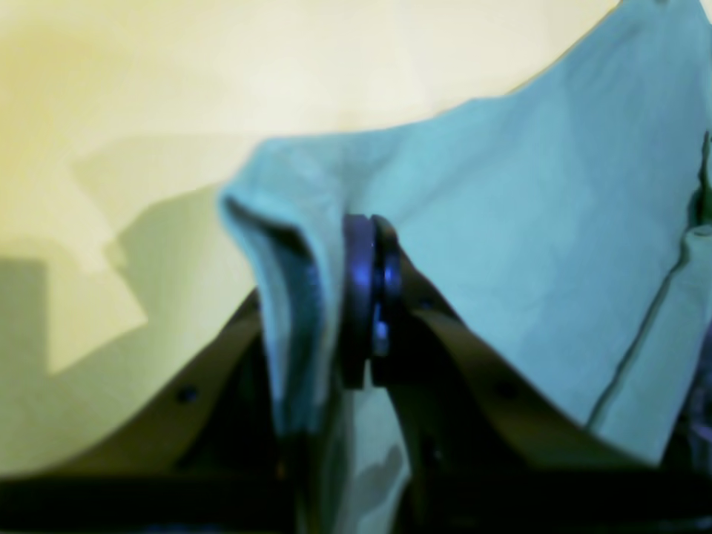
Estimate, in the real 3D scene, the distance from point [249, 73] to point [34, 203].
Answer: 7.6 cm.
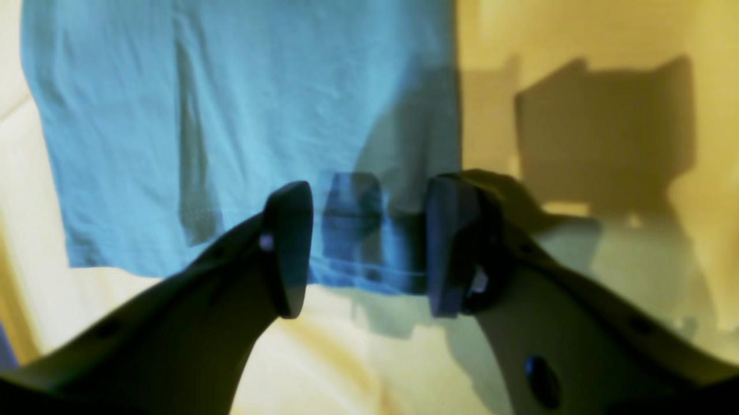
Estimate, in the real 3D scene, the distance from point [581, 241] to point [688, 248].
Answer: 2.9 cm.
